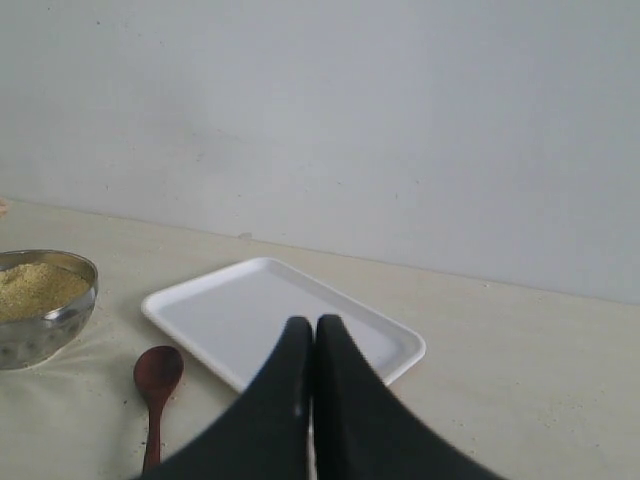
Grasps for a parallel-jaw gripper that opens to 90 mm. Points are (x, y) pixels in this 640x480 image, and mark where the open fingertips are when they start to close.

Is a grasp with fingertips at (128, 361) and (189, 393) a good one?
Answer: Yes

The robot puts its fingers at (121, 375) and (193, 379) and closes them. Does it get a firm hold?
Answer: Yes

